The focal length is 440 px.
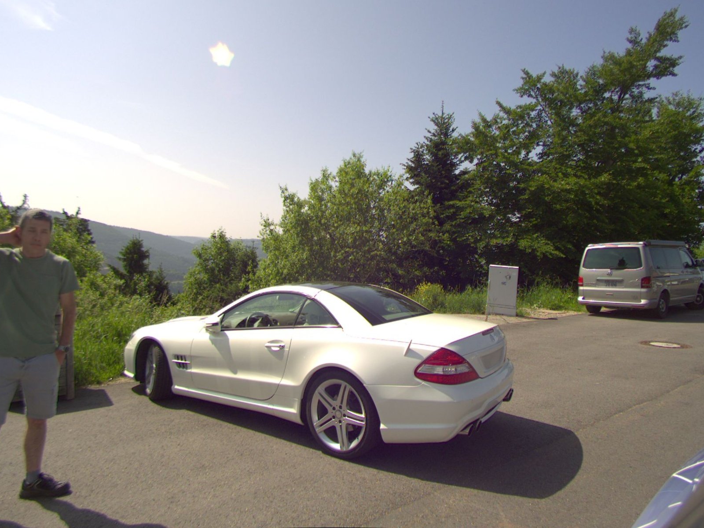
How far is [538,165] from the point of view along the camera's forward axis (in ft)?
52.1

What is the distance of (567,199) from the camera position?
18244 millimetres

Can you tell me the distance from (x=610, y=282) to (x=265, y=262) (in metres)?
11.5

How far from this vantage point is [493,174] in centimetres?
1903

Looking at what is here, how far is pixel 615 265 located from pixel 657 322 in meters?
1.72

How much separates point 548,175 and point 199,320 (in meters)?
13.5

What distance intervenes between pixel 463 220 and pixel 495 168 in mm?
2294

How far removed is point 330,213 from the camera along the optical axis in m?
17.3

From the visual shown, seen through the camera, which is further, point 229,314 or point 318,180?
point 318,180

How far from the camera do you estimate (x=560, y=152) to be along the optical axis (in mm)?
17928

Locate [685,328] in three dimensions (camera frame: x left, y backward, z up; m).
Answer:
(-7.23, -9.80, -1.35)

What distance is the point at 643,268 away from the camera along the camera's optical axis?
37.2ft

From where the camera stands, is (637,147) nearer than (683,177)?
Yes

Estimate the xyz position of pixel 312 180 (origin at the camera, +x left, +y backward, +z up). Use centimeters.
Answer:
(161, -1727, 319)

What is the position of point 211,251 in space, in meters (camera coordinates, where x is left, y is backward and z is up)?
(9.40, -28.81, 0.81)

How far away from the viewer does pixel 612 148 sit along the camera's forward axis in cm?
1595

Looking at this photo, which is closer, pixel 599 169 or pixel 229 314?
pixel 229 314

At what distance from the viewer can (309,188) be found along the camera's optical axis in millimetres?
16519

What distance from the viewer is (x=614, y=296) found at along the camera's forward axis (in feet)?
38.7

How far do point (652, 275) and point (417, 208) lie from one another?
7.68 meters

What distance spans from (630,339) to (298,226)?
38.0 ft

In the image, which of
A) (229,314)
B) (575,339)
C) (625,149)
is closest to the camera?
(229,314)

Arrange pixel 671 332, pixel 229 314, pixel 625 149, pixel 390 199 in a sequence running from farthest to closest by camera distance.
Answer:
pixel 625 149, pixel 390 199, pixel 671 332, pixel 229 314
